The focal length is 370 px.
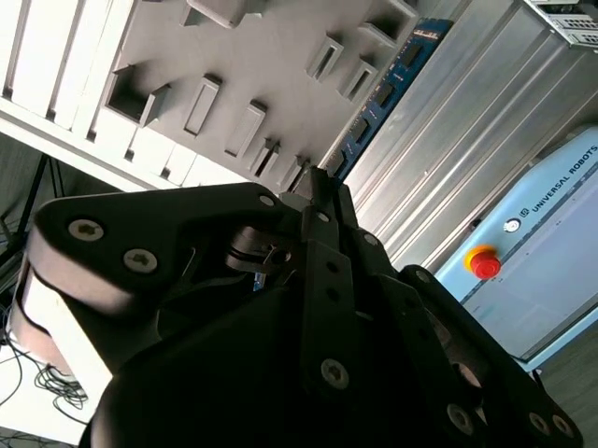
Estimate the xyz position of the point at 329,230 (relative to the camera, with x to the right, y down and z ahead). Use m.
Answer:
(0.010, 0.003, 0.121)

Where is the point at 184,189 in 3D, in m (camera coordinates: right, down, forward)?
(-0.032, -0.009, 0.103)

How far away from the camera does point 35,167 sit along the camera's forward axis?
1.231 metres

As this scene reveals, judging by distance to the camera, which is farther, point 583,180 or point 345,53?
point 583,180

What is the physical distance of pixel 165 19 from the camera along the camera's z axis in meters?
0.311

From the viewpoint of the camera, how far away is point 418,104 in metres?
0.357

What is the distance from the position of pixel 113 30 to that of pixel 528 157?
0.421 m

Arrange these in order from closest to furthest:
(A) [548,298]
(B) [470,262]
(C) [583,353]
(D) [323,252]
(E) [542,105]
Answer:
(D) [323,252] < (E) [542,105] < (B) [470,262] < (A) [548,298] < (C) [583,353]

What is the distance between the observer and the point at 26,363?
5.100 feet

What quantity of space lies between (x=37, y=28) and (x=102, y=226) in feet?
1.139

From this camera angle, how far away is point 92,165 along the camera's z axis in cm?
38.3

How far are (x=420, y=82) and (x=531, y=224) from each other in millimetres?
193

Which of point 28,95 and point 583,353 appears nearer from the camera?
point 28,95

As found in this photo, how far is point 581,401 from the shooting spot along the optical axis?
2014mm

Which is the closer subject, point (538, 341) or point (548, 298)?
point (548, 298)

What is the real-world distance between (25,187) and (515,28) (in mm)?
1483

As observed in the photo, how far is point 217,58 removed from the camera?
1.073ft

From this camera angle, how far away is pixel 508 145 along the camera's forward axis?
37.9cm

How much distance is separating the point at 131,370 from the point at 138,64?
33.8 centimetres

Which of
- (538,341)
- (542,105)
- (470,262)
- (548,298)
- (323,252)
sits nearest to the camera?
(323,252)

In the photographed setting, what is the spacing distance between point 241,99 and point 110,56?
12.2 centimetres

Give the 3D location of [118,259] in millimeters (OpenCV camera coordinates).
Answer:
(-35, 7, 73)

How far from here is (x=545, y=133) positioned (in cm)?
37.3
